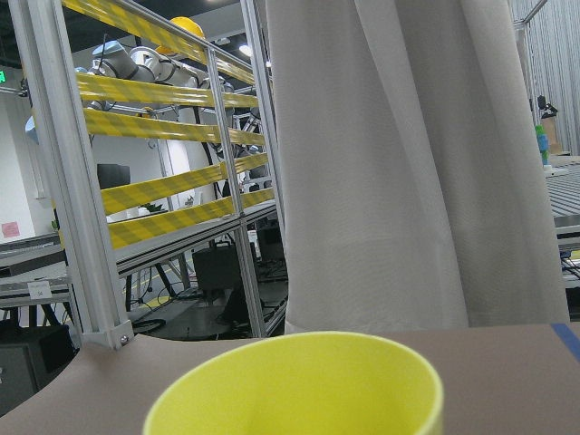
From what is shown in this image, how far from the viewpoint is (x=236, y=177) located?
227.5 centimetres

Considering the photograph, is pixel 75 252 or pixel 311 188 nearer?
pixel 75 252

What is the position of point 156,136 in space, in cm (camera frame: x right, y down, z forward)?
(-53.5, -33.2, 168.6)

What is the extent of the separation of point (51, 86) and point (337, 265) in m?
0.70

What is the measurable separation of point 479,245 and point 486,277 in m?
0.07

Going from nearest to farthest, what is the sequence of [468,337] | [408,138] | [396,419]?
[396,419]
[468,337]
[408,138]

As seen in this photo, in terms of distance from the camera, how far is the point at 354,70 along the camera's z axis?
911 mm

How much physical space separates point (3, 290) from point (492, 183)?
1378 millimetres

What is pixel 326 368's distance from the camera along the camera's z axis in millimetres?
143

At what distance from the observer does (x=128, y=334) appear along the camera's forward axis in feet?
1.36

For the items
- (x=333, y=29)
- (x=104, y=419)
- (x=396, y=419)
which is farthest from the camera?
(x=333, y=29)

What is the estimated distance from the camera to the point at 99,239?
39.7cm

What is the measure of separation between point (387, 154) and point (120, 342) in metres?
0.67

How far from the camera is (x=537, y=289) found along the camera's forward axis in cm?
77.5

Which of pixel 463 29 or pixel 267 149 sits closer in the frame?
pixel 463 29

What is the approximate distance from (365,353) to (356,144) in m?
0.82

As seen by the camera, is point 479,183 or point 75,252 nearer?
point 75,252

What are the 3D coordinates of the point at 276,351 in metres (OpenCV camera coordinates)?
(-0.005, 0.046, 0.145)

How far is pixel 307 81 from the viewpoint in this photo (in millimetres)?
933

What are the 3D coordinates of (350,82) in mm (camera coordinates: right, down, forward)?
(132, -300, 919)

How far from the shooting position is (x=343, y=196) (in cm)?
93.4

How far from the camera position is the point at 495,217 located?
2.761ft

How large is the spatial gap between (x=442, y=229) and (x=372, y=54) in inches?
14.15
